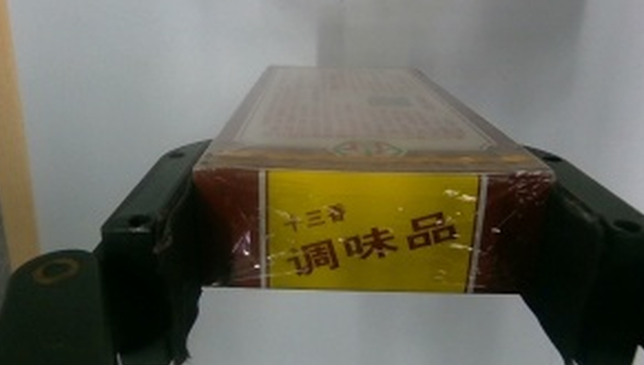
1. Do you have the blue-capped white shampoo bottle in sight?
No
